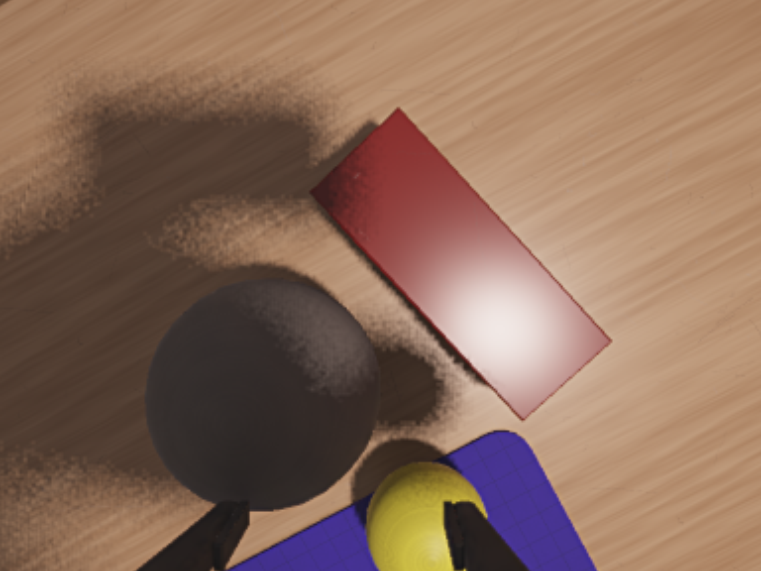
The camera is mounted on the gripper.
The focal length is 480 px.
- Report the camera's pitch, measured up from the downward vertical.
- 2 deg
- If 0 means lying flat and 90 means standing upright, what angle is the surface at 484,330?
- 0 deg
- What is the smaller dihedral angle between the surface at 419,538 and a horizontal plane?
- 22 deg
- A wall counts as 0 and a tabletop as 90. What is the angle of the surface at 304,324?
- 37 deg
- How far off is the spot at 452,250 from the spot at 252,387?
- 66 mm
